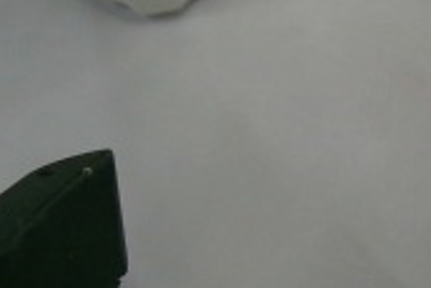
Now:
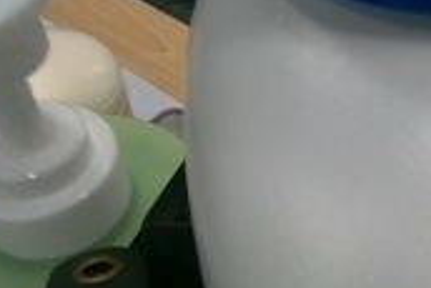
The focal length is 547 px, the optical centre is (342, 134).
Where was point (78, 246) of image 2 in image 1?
out of view
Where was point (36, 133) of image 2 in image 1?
out of view
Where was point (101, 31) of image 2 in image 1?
out of view
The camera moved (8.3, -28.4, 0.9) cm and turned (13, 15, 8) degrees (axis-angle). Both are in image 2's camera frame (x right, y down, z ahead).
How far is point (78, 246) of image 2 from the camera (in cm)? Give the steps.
In image 1: out of view, so can't triangulate
Estimated depth: about 12.9 cm
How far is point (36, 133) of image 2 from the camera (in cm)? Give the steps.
In image 1: out of view, so can't triangulate
Estimated depth: about 11.7 cm
